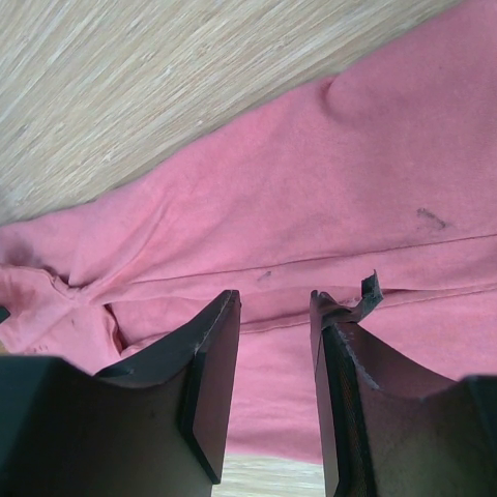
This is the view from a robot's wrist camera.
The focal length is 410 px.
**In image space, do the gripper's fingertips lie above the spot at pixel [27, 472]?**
Yes.

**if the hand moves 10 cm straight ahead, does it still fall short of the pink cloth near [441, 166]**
no

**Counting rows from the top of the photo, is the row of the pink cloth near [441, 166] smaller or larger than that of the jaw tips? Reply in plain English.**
The row number is smaller for the pink cloth near [441, 166].

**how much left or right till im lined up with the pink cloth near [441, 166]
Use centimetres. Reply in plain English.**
The horizontal offset in the image from the tool tip to the pink cloth near [441, 166] is 8.6 cm to the right.

